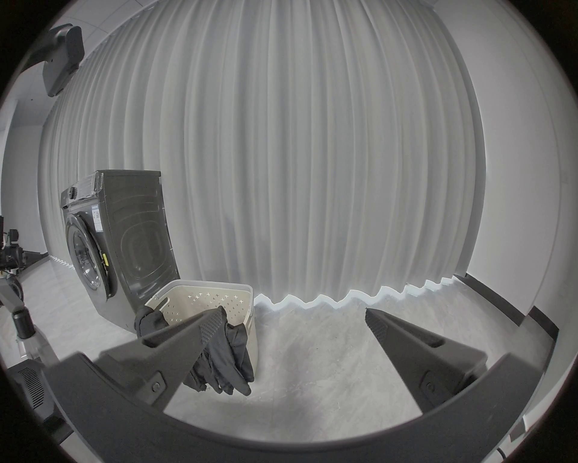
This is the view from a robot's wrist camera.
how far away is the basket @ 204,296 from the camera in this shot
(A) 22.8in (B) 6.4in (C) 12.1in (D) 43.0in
(A) 22.8in
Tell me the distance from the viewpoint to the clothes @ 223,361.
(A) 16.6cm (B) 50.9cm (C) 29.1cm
(C) 29.1cm
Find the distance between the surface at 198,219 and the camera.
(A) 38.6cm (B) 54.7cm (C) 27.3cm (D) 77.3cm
(D) 77.3cm
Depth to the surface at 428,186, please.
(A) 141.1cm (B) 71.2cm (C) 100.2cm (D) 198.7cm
(B) 71.2cm
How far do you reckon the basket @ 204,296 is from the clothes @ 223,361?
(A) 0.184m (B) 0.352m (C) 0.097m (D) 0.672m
(B) 0.352m
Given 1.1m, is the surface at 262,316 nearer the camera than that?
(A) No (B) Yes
(B) Yes
